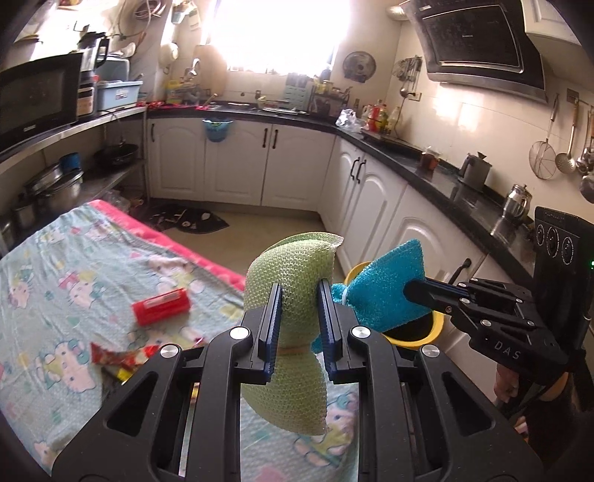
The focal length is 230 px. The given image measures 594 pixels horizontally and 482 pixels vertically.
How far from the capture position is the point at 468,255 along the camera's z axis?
1.432 feet

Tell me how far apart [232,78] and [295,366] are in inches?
79.14

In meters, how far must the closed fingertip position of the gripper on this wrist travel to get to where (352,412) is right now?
0.224

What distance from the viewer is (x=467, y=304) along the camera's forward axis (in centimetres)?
11.8

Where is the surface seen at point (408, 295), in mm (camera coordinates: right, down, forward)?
(85, 45, 156)

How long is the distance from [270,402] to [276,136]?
4.663ft

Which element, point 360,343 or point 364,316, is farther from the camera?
point 364,316

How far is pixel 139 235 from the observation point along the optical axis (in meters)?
0.408

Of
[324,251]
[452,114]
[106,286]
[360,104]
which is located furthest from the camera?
[360,104]

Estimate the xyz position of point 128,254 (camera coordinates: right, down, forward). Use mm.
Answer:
(-330, 36, 358)

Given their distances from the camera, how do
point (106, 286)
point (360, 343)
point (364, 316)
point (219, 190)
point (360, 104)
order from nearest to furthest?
point (360, 343)
point (364, 316)
point (106, 286)
point (219, 190)
point (360, 104)

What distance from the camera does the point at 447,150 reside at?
3.522ft

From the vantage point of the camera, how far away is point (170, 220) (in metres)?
1.371

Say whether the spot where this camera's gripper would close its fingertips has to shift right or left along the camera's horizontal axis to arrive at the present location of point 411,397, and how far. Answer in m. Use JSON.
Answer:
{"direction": "right", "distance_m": 0.040}

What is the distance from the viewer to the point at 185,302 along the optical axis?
0.299 meters

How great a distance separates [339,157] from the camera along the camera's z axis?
51.50 inches

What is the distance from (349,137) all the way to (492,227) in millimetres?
900

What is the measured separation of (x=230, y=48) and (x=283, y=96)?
650mm

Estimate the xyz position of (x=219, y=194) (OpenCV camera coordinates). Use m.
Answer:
(-0.531, -0.292, 1.501)

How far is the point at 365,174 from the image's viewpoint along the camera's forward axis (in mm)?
1008

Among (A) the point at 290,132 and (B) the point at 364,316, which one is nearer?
(B) the point at 364,316

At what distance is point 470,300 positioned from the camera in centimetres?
12.4

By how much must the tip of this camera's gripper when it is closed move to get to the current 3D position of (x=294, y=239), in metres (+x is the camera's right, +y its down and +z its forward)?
(-0.001, -0.033, 0.008)

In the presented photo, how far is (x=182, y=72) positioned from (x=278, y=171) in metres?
1.202

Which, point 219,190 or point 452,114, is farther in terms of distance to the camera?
point 219,190

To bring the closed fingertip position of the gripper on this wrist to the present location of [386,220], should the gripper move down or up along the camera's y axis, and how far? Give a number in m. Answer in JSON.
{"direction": "up", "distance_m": 0.097}

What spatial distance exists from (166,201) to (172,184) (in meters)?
0.147
